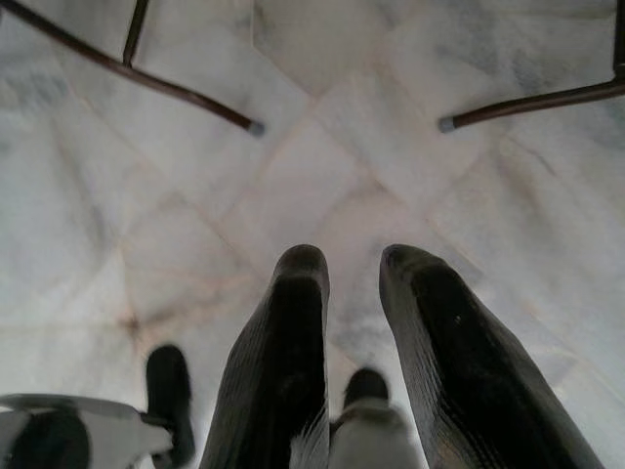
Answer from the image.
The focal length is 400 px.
### If I'm looking through this camera, how far away is the floor at (116, 196)? Answer in centimetres. A rough figure will do. Number only.
72

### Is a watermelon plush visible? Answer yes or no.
no

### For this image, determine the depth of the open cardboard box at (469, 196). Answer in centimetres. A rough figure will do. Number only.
not found

### how far away is the surface at (217, 291) from the surface at (331, 28)
Answer in centimetres. A rough figure will do. Number only.
53

### What's the distance to the surface at (84, 435) from the camera position? Answer in centimetres. A rough figure will do. Number only.
36

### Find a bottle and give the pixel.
not in frame

